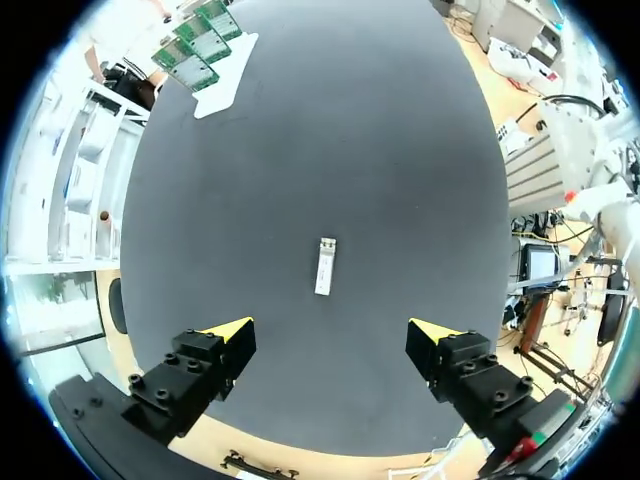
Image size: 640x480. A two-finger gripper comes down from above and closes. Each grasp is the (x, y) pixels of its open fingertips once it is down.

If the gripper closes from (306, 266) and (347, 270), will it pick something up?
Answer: Yes

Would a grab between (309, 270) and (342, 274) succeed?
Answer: Yes

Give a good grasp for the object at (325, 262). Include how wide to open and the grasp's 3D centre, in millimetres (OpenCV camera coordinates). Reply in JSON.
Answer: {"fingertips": [[309, 264], [344, 268]], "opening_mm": 36, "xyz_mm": [-3, 22, 213]}

